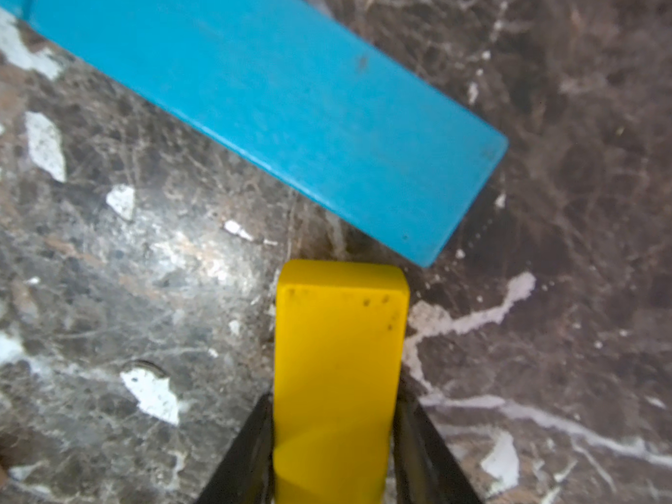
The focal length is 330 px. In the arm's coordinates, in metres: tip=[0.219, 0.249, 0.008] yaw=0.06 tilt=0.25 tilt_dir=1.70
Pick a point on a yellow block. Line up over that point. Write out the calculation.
Yellow block: pixel (339, 333)
Going straight down, the gripper lands at: (337, 412)
Gap right in the picture ≈ 0.000 m
Gap up in the picture ≈ 0.032 m
Picture right, in the arm's axes = (cos(yaw), sin(yaw)) = (cos(0.06), sin(0.06)) = (0.998, 0.060)
Picture up, in the arm's axes = (-sin(yaw), cos(yaw)) = (-0.060, 0.998)
Move = gap right × picture right + gap up × picture up = 0.000 × (0.998, 0.060) + 0.032 × (-0.060, 0.998) = (-0.002, 0.032) m
New position = tip + move = (0.219, 0.249) + (-0.002, 0.032) = (0.217, 0.281) m
Distance to move = √((-0.002)² + 0.032²) = 0.032 m
Already lined up (within 0.02 m)? 0.032 ≥ 0.02, so no
